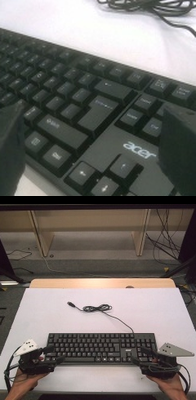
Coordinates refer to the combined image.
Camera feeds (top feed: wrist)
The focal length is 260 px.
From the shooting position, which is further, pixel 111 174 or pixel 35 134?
pixel 35 134

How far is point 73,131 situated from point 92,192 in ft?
0.174

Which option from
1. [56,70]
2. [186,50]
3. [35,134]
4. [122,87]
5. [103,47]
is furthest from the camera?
[103,47]

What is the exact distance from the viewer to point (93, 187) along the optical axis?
163 millimetres

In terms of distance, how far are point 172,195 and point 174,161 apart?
0.077 m

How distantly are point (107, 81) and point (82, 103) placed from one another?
31 mm

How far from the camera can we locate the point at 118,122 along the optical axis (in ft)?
0.662

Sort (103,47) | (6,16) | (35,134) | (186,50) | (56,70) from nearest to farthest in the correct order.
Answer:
(35,134) → (56,70) → (186,50) → (103,47) → (6,16)

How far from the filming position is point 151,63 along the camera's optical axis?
28.1 cm

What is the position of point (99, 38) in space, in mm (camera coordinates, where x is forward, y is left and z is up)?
(336, -1, 75)

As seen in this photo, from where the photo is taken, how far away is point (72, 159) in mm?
184

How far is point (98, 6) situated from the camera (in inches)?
16.11

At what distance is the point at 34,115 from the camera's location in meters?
0.218

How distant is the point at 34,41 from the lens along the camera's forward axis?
0.309 meters

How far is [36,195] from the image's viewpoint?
0.186m

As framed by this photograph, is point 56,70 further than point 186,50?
No

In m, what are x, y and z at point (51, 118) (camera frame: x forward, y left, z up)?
(0.213, 0.039, -0.016)

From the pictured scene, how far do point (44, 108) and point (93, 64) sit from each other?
0.222ft

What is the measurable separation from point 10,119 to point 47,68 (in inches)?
7.88

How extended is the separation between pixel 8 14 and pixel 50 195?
366mm

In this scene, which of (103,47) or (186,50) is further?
(103,47)

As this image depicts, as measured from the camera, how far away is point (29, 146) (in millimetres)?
195

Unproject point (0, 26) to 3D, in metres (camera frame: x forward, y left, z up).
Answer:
(0.423, 0.162, 0.119)
